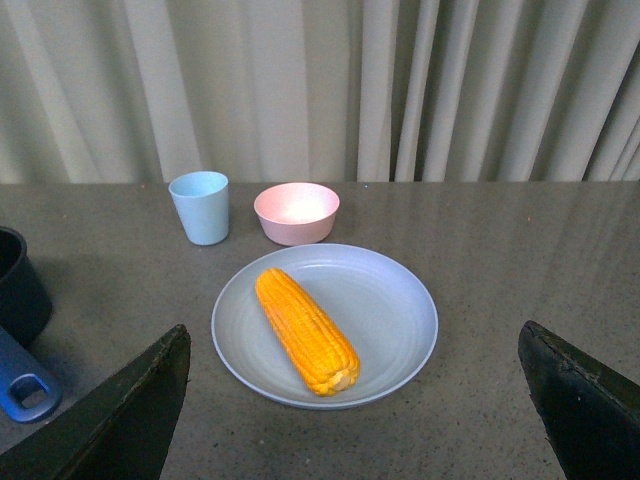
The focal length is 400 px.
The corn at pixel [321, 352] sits 245 millimeters from the gripper's fingertips.
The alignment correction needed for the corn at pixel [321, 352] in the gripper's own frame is 8 millimeters to the left and 177 millimeters down.
